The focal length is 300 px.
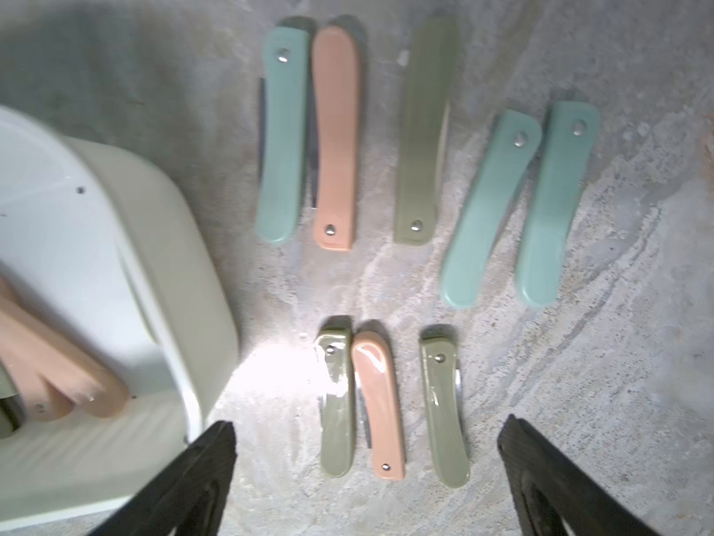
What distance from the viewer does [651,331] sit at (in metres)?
0.182

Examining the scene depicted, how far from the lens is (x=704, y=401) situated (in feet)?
0.638

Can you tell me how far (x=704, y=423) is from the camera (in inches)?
7.84

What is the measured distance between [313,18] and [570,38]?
0.399ft

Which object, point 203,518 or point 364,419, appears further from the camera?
point 364,419

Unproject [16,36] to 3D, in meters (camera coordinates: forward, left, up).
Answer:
(0.150, 0.168, 0.106)

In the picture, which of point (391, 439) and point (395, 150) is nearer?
point (395, 150)

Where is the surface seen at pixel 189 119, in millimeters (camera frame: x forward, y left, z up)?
(157, 87, 72)

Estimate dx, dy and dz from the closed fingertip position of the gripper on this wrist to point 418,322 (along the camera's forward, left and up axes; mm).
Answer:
(89, -36, 19)

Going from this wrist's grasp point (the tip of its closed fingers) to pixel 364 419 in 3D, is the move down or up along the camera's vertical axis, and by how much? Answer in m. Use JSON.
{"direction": "down", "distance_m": 0.045}

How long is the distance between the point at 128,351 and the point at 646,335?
324mm

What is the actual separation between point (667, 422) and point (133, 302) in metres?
0.353

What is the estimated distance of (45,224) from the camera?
0.566 feet

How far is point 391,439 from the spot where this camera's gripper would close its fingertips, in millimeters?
120

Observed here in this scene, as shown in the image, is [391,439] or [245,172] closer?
[245,172]

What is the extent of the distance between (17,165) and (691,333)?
0.398m

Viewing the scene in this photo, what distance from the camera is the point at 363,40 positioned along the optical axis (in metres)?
0.144

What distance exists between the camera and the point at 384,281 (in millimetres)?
176

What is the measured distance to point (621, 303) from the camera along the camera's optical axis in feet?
0.581

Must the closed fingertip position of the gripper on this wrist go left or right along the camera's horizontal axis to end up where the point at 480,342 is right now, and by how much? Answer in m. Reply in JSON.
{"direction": "right", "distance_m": 0.076}

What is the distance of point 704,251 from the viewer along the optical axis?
167mm

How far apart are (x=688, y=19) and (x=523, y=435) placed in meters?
0.193

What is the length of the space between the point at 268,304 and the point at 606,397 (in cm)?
22.5

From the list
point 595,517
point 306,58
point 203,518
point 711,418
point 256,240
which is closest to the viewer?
point 595,517

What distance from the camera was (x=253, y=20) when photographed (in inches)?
5.67

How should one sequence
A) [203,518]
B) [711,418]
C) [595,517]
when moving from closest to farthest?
[595,517], [203,518], [711,418]

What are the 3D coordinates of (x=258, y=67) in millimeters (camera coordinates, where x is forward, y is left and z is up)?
(149, 49, 93)
